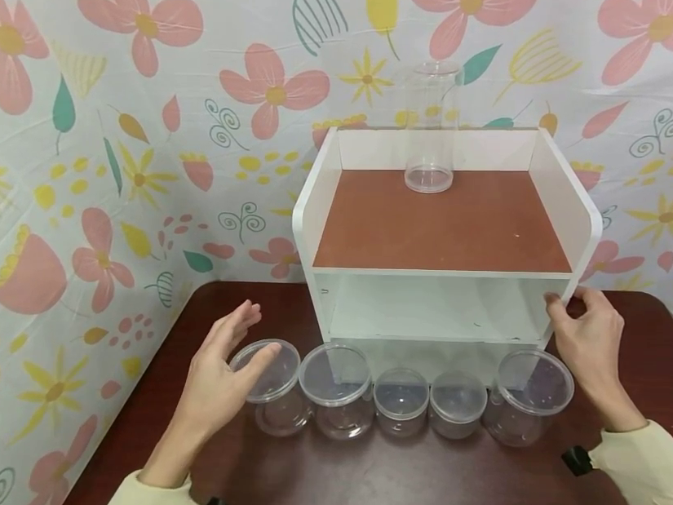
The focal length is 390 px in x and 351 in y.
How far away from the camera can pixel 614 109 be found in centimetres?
47.1

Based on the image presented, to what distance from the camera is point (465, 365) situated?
0.637m

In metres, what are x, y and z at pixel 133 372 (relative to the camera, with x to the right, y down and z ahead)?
(-0.343, 0.228, 0.725)

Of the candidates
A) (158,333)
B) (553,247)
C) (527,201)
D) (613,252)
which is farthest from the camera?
(158,333)

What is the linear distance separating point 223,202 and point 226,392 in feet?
1.436

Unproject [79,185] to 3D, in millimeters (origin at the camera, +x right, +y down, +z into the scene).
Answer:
(-326, -96, 553)

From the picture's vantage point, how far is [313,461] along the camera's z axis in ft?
1.945

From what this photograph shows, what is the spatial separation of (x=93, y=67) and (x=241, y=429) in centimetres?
61.3

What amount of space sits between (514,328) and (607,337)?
158mm

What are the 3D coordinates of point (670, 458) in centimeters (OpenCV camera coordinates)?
(31.0, 21.4, 32.1)

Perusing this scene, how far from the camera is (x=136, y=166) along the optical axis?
69.0cm

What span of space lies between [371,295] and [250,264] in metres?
0.362

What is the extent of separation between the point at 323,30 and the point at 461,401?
592mm

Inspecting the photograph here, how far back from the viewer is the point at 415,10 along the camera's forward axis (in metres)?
0.458

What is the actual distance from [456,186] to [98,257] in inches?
20.73

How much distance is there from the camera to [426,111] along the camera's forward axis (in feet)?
1.817

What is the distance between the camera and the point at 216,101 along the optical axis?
0.590 m

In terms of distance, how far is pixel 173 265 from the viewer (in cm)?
80.9

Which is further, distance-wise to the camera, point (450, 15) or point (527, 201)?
point (527, 201)

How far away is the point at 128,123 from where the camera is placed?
642 millimetres

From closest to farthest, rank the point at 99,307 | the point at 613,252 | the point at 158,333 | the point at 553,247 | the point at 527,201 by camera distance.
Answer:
the point at 553,247
the point at 527,201
the point at 99,307
the point at 613,252
the point at 158,333

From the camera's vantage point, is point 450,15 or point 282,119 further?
point 282,119
